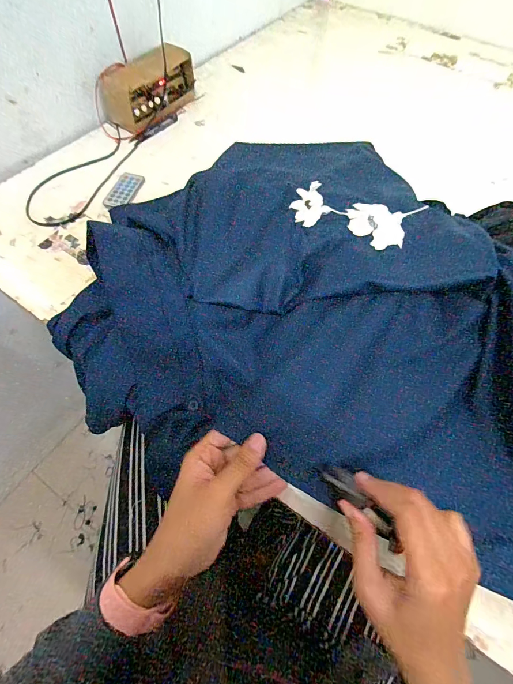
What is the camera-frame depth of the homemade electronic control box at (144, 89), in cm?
66.1
